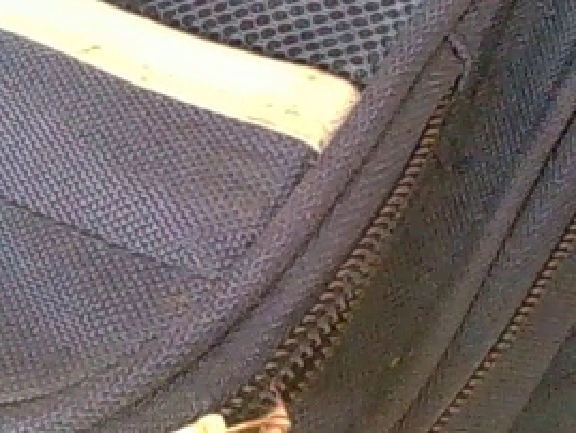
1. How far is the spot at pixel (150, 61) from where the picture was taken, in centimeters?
11.8 centimeters
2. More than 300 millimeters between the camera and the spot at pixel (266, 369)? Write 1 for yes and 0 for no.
0
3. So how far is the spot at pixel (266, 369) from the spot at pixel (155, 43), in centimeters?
4.9 centimeters
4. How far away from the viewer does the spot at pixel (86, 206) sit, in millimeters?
111 millimeters
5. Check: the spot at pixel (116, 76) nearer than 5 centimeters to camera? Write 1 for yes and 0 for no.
0
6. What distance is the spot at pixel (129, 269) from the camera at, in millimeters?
108 millimeters
